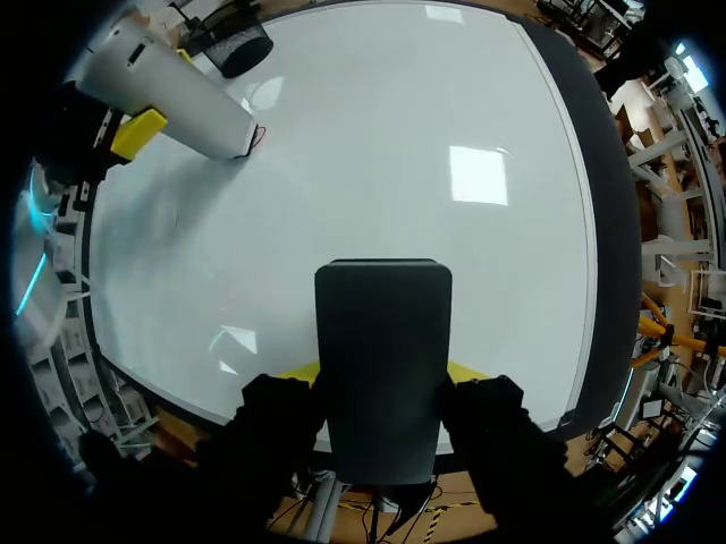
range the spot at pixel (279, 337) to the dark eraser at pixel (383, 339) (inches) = 5.7
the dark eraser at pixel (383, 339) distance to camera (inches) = 3.1
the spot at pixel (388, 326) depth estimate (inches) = 3.1
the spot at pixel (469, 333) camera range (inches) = 7.1
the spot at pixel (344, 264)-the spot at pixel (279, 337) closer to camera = spot at pixel (344, 264)
